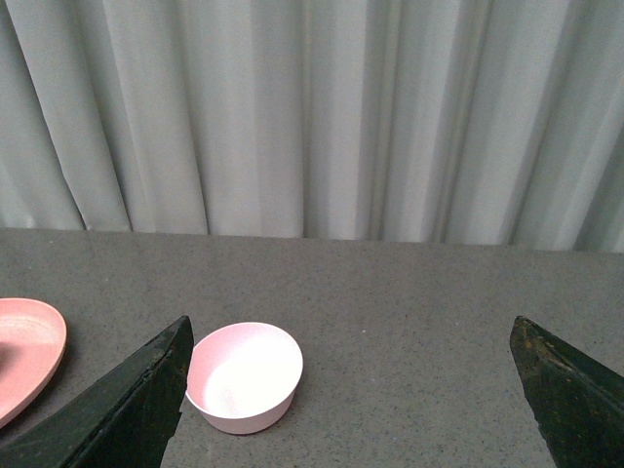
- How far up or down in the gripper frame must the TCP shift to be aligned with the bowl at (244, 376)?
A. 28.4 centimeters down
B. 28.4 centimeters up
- A.
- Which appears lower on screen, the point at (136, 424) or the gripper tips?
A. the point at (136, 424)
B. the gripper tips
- A.
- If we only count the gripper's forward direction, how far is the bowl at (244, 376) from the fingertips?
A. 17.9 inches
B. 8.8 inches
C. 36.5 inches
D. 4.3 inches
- B.
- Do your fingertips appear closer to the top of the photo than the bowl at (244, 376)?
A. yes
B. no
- A.
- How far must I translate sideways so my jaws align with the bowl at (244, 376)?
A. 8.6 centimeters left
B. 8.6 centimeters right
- A.
